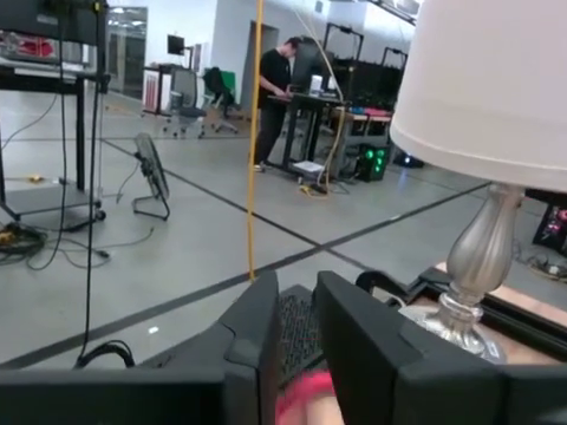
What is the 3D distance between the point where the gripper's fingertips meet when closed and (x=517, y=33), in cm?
26.9

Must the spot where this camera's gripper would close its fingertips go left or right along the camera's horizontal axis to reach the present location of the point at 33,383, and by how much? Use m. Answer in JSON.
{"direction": "left", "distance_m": 0.026}

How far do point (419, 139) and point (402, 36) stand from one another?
5394 mm

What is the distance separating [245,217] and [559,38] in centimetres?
291.4

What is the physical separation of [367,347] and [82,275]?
2205mm

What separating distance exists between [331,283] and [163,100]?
5.862m

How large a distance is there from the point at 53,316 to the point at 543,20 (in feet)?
6.294

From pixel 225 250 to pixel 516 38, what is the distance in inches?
92.30

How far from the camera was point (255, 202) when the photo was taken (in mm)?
3535

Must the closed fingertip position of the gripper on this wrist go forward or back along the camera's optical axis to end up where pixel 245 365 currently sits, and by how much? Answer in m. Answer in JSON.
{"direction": "back", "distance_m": 0.053}

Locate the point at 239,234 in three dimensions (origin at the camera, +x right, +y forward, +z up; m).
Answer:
(-0.329, 2.806, -0.161)

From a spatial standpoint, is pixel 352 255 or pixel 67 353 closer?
pixel 67 353

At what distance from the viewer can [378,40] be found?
4.973m

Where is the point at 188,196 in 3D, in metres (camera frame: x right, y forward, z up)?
(-0.853, 3.380, 0.142)

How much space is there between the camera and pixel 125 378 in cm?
3.4

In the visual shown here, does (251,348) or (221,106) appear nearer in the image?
(251,348)

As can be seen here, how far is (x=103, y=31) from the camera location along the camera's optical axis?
81.83 inches

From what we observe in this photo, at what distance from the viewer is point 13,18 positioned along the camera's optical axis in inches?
74.42

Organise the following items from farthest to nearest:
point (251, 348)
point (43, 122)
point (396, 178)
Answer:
point (396, 178) > point (43, 122) > point (251, 348)

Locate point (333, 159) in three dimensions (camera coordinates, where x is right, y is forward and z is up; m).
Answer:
(0.582, 4.552, 0.616)

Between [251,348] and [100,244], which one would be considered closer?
[251,348]

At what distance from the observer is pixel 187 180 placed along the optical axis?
381.8 centimetres

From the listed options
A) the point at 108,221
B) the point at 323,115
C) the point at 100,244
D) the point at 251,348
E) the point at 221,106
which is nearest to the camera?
the point at 251,348

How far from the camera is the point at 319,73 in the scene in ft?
13.732

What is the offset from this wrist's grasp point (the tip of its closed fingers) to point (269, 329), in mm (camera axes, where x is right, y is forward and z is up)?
(-6, -39, -2)

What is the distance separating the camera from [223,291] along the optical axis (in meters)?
2.076

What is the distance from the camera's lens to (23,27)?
1925mm
